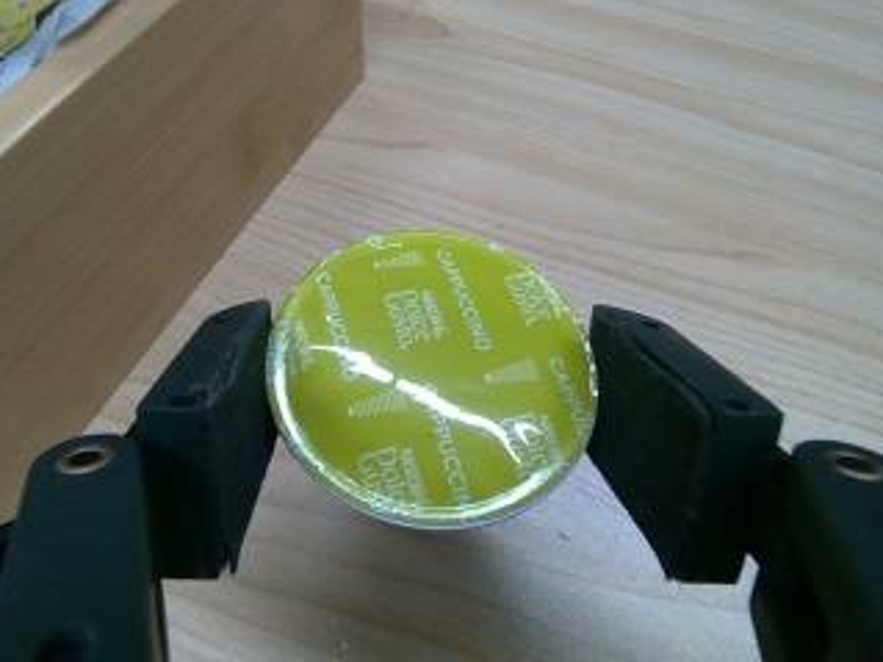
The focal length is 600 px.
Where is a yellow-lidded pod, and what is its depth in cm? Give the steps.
Location: (433, 383)
Edges: (269, 380), (593, 380)
Span in the image = 593 - 269 = 324 px
Actual span: about 4.5 cm
Depth = focal length * actual span / span in the image = 600 * 4.5 / 324 = 8.3 cm
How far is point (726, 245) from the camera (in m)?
0.185
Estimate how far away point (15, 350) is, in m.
0.127
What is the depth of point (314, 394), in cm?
8.1
